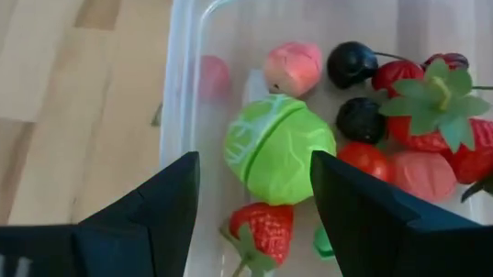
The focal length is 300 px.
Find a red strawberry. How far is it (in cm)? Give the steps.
Pixel: (399, 70)
Edge pixels: (375, 89), (414, 63)
Span in the image = √((414 − 375)² + (89 − 63)²) = 47 px
Real span ≈ 2.3 cm
Depth = focal length × real span / span in the image = 300 × 2.3 / 47 = 14.7 cm
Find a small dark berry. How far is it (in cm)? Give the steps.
Pixel: (360, 122)
Edge pixels: (357, 140), (365, 98)
Span in the image = √((365 − 357)² + (140 − 98)²) = 43 px
Real span ≈ 2.2 cm
Depth = focal length × real span / span in the image = 300 × 2.2 / 43 = 15.3 cm
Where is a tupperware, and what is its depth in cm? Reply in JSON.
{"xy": [421, 2], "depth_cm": 17.8}
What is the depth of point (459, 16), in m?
0.174
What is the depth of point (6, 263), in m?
0.037
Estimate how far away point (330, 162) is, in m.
0.093
